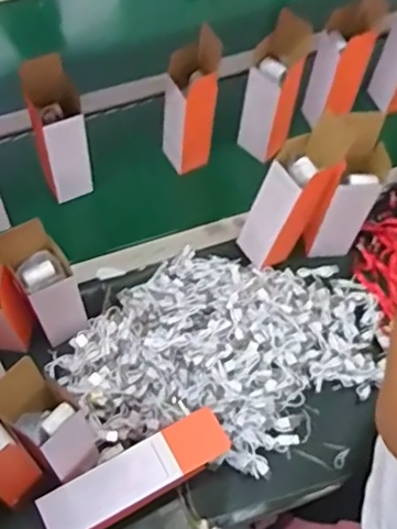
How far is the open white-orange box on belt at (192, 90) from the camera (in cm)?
98.5
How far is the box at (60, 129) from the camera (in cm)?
95.0
